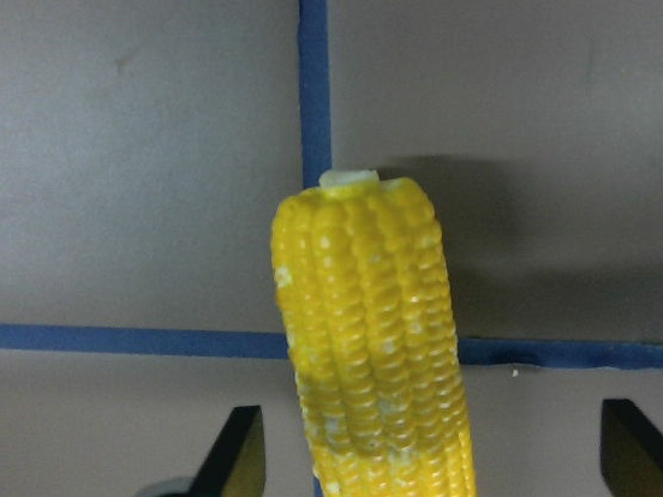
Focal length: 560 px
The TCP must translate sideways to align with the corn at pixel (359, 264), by 19 millimetres to the left.
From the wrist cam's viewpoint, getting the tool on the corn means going up.
